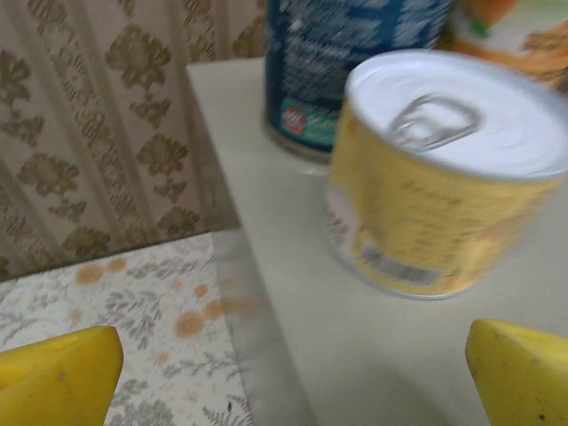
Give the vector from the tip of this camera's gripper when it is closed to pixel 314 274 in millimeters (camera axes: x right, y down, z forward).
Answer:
(9, -10, 42)

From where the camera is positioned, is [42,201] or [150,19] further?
[42,201]

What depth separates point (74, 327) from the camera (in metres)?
0.466

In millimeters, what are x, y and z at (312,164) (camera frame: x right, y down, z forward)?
(14, -26, 182)

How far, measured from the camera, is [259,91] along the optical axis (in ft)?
0.750

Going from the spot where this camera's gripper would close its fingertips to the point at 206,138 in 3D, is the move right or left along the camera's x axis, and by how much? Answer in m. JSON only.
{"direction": "left", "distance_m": 0.052}

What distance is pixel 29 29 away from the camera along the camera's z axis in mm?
330

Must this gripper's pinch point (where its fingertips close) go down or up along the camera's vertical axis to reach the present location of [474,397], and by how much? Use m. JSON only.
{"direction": "down", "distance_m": 0.024}

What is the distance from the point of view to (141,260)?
0.547m

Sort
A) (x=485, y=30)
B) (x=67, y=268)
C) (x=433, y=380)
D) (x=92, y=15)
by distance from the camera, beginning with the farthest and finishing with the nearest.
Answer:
1. (x=67, y=268)
2. (x=92, y=15)
3. (x=485, y=30)
4. (x=433, y=380)

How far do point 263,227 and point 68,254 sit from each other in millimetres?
517

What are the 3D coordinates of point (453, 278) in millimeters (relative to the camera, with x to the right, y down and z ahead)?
(61, 24, 126)

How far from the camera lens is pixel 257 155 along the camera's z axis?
18.4 cm

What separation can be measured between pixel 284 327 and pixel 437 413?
0.054 m

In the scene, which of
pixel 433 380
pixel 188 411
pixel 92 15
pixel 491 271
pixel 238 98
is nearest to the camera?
pixel 433 380

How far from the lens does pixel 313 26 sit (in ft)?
0.450

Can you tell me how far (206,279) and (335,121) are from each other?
0.422 metres

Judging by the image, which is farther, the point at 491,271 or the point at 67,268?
the point at 67,268

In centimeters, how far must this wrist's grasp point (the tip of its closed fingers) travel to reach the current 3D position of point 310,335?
2.7

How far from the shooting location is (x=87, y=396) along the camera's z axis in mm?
81

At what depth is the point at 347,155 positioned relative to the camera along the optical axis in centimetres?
12.3

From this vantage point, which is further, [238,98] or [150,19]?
[150,19]

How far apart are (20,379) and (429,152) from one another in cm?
10.6

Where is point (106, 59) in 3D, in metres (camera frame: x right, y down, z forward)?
(-0.195, -0.168, 0.371)

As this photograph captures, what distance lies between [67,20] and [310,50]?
0.319 metres

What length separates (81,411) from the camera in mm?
79

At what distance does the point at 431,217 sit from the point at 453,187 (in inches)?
0.51
